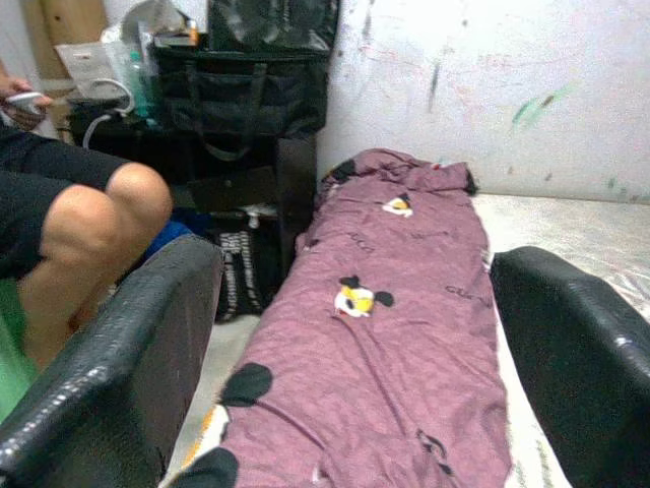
1. Which is closer to the camera if you compare the spot at pixel 77,81 and the spot at pixel 289,119?
the spot at pixel 289,119
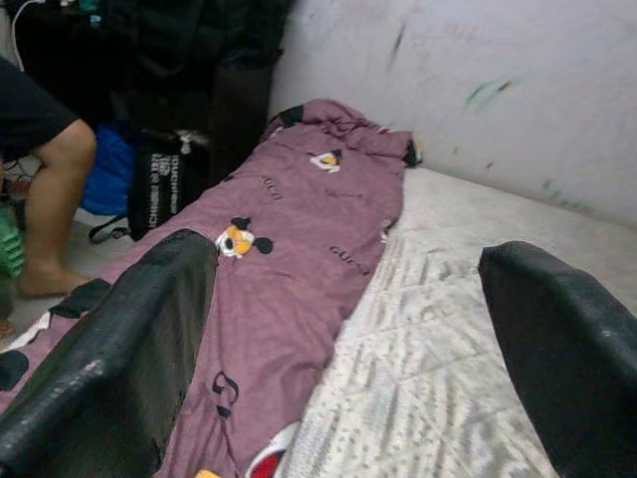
2. Which is closer to the camera if you compare the spot at pixel 381,283 and the spot at pixel 463,19?
the spot at pixel 381,283
